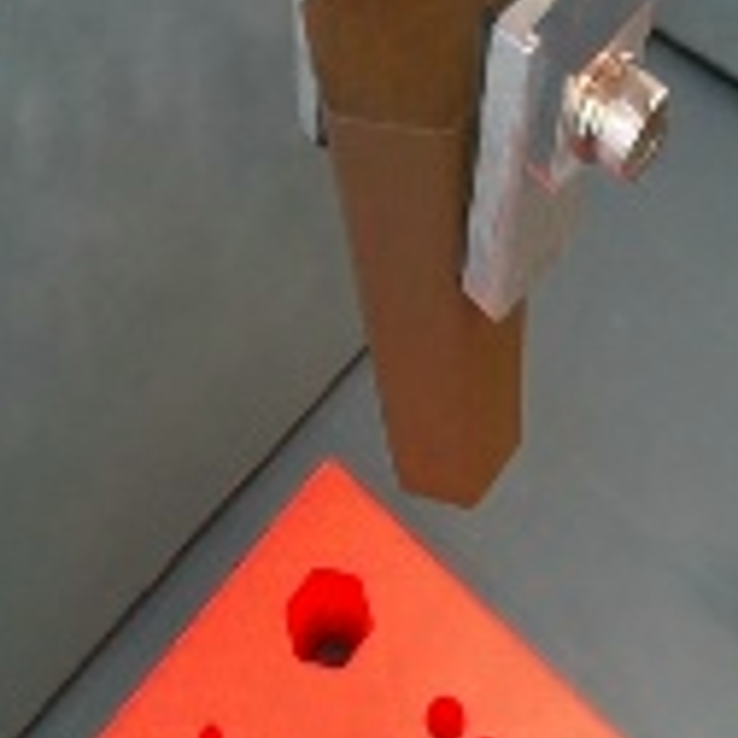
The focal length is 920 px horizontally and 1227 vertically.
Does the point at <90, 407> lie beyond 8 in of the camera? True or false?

true

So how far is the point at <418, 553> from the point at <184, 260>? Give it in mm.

158 mm

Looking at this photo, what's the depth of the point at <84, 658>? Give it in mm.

420 mm

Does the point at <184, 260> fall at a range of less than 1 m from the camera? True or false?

true

